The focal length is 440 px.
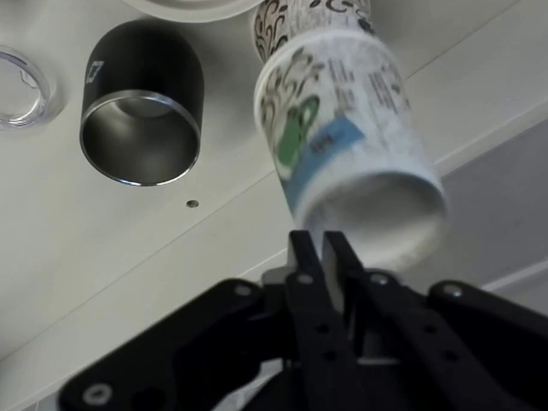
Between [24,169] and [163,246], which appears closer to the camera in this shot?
[24,169]

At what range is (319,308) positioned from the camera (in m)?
0.109

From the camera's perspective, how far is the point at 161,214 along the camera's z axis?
522 mm

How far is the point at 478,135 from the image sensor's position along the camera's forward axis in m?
0.367

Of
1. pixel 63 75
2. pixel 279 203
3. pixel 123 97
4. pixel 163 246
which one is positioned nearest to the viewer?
pixel 123 97

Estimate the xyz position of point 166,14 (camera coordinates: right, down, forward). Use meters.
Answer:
(-0.080, -0.142, 0.325)

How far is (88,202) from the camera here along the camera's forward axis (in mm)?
485

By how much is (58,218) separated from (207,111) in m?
0.229

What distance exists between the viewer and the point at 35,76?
35.4cm

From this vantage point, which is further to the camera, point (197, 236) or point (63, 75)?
point (197, 236)

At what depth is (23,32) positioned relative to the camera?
33.1 cm

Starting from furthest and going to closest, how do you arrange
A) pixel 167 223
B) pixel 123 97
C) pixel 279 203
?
pixel 167 223
pixel 279 203
pixel 123 97

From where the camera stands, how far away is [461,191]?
0.386 metres

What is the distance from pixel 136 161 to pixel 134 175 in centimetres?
1.2

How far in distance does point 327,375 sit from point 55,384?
66.6 cm

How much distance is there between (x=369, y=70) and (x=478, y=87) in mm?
188

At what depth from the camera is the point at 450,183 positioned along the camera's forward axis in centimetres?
39.3

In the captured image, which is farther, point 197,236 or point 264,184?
point 197,236

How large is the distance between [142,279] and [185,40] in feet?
1.100

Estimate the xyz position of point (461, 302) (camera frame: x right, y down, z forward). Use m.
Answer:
(0.048, 0.025, 0.119)

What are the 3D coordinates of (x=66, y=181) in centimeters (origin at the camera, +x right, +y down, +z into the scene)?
(-22.2, -2.6, 45.4)

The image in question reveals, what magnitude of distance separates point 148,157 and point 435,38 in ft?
0.877

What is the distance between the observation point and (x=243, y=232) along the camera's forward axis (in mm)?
493
